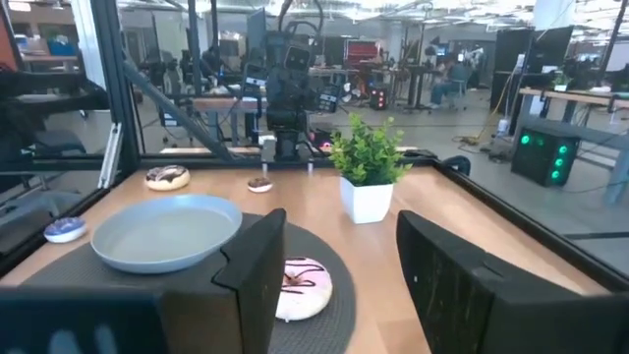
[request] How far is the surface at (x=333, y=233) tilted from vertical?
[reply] 90 degrees
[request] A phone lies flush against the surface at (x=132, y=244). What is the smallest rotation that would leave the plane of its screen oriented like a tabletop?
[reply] 1 degree
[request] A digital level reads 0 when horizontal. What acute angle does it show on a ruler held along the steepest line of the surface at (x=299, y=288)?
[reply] 2 degrees
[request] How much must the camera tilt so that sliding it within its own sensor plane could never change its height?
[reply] 69 degrees
